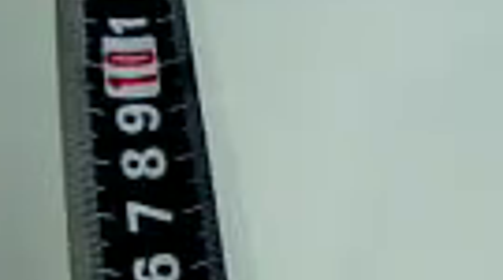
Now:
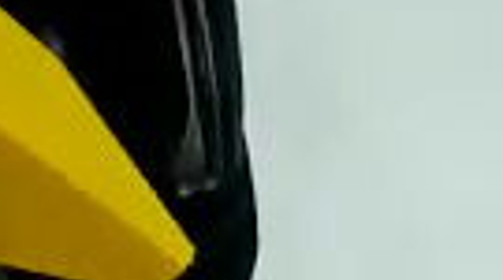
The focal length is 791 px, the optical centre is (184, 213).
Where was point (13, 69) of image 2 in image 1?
out of view
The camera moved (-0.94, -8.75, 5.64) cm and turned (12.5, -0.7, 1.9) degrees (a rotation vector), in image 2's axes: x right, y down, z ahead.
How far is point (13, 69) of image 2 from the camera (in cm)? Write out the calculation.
In image 1: out of view, so can't triangulate
Estimated depth ~ 9.8 cm
